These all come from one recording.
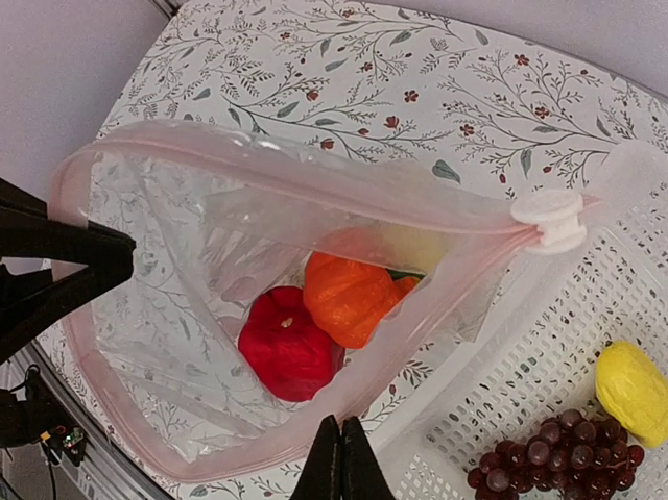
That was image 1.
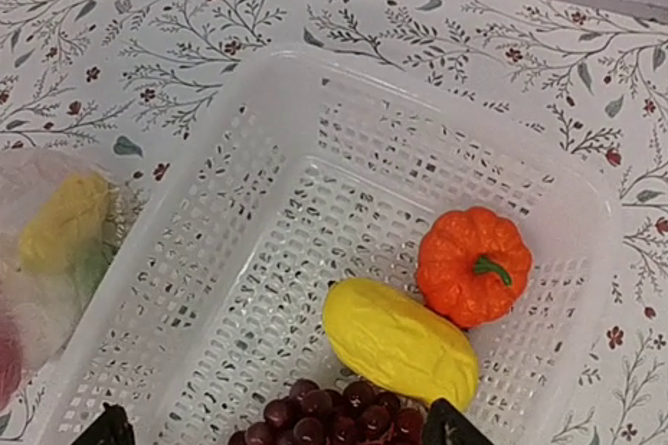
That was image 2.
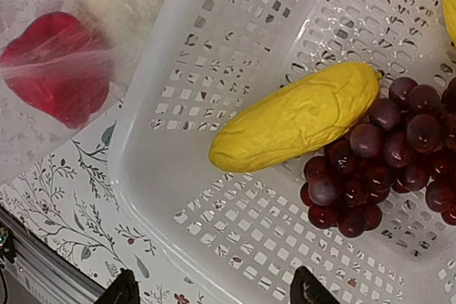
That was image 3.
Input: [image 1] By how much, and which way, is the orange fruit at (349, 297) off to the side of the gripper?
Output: right: 0.8 centimeters
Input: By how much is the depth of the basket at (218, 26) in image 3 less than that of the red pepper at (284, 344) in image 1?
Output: 6.3 centimeters
